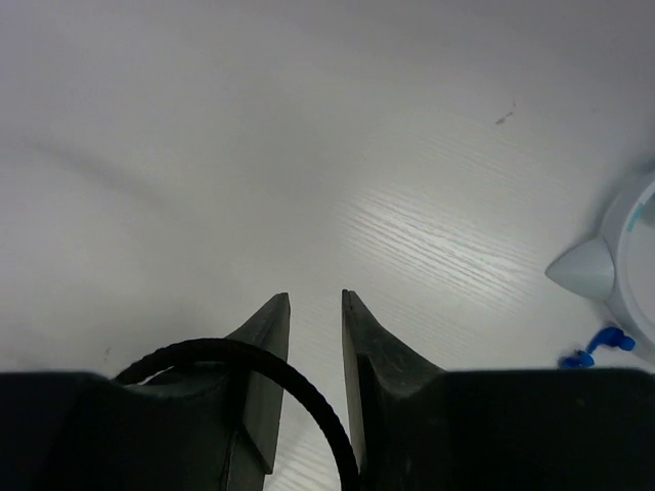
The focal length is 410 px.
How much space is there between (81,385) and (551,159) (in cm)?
38.7

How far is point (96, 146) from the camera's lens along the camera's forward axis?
339 mm

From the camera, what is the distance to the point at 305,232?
33.5 cm

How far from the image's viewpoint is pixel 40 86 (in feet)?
1.13

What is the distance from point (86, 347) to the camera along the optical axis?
32.2cm

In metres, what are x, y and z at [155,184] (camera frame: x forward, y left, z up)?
(0.336, 0.146, 0.053)

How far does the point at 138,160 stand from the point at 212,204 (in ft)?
0.24

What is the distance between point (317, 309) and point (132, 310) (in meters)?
0.15

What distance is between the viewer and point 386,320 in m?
0.33

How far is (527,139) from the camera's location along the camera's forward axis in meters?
0.35

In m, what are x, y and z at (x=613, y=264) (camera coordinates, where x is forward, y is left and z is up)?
(0.309, -0.219, -0.012)

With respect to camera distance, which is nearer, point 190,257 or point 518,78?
point 190,257

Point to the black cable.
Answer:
(268, 364)

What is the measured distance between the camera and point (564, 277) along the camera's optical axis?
32.8 cm

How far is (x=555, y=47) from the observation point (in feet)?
1.17

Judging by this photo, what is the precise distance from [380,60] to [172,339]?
0.29 m
